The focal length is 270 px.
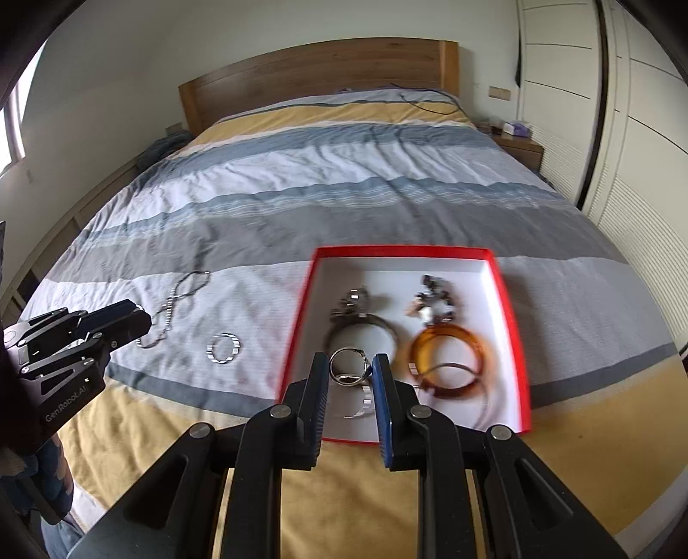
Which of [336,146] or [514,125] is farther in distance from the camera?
[514,125]

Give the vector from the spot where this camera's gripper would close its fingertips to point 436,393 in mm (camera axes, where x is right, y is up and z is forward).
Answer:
(74, -50, 81)

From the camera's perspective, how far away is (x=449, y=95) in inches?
42.45

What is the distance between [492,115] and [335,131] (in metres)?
1.295

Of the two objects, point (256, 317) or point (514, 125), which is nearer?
point (256, 317)

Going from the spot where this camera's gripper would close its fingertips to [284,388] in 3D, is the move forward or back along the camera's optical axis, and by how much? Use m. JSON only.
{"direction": "forward", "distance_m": 0.078}

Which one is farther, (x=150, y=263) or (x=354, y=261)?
(x=150, y=263)

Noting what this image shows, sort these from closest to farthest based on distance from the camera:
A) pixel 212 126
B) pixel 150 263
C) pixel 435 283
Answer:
pixel 435 283
pixel 150 263
pixel 212 126

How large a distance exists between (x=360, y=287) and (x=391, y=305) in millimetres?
39

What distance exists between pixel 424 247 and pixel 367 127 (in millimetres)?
871

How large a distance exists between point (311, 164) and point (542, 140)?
150.6cm

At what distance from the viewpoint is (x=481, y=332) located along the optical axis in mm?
250

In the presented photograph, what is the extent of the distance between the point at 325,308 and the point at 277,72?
5.553 feet

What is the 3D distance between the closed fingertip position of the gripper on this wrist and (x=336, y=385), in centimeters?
11.7

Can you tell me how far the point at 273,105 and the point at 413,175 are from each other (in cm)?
111.0

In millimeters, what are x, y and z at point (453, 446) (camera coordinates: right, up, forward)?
(28, -42, 60)

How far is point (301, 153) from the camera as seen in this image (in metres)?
0.710

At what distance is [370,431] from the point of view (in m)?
0.203

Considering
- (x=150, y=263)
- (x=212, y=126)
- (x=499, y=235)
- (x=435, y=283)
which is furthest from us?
(x=212, y=126)

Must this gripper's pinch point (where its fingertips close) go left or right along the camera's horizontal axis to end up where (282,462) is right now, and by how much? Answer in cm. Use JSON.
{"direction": "left", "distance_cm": 2.1}

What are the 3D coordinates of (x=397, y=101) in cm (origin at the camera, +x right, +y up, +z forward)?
(23.7, 96.6, 106.5)

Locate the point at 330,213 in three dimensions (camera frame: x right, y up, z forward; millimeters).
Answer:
(-33, 133, 431)

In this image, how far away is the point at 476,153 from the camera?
0.655 m

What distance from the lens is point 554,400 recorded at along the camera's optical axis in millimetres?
184

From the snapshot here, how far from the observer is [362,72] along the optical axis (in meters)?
1.182

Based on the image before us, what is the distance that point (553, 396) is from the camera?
187 mm

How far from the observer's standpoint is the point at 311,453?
0.065m
